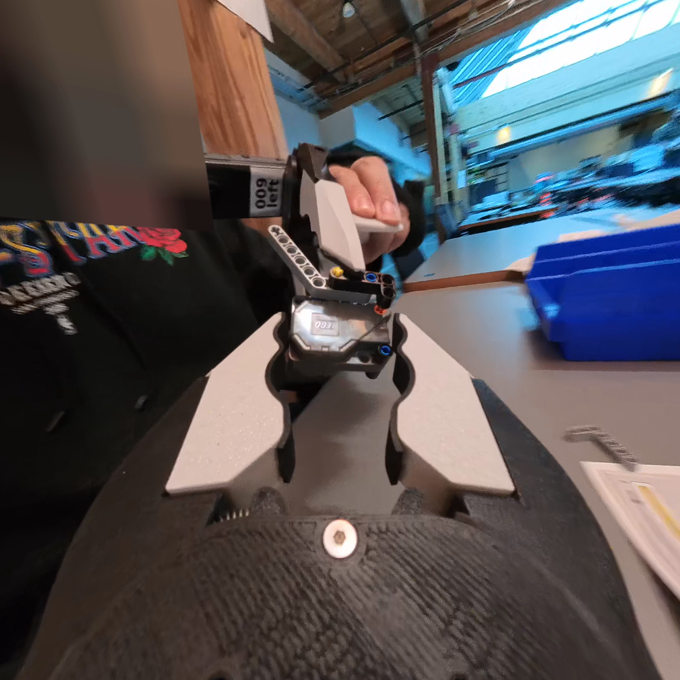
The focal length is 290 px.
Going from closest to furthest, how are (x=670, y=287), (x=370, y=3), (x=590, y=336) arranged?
(x=670, y=287) → (x=590, y=336) → (x=370, y=3)

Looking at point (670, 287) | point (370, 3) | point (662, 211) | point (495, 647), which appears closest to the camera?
point (495, 647)

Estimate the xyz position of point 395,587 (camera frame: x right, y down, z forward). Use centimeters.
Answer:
(0.8, 3.8, 4.4)

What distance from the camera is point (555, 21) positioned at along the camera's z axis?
156.40 inches

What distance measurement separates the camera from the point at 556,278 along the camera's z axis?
0.442 meters

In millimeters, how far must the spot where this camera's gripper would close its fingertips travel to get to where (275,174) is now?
153

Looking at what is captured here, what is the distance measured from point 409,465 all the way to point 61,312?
272 millimetres

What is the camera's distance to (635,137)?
452.5 centimetres

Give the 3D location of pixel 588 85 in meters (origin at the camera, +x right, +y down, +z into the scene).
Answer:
(3.961, -4.052, 4.542)

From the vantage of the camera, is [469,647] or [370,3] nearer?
[469,647]

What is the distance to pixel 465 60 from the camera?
4.479 meters

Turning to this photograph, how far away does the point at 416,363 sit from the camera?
0.097 m

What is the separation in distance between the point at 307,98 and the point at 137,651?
563.8 centimetres

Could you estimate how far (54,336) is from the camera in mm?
208

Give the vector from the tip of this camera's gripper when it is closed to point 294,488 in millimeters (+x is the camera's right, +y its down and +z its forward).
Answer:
(-37, 136, 82)

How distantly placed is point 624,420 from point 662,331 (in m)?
0.116

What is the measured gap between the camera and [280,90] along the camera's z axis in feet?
12.719

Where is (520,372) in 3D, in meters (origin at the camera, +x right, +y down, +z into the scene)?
(0.203, 0.036, 0.321)

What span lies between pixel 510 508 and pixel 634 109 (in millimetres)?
7247

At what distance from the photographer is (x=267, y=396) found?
84 millimetres

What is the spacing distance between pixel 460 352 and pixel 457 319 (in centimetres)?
13.7

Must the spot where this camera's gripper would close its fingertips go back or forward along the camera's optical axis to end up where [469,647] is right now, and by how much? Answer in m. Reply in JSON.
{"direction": "back", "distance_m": 0.114}

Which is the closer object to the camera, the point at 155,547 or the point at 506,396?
the point at 155,547

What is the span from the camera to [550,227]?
1.217 metres

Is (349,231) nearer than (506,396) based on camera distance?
Yes

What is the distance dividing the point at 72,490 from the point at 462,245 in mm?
1432

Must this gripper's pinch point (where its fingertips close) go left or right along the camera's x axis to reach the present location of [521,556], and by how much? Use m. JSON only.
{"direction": "right", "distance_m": 0.030}
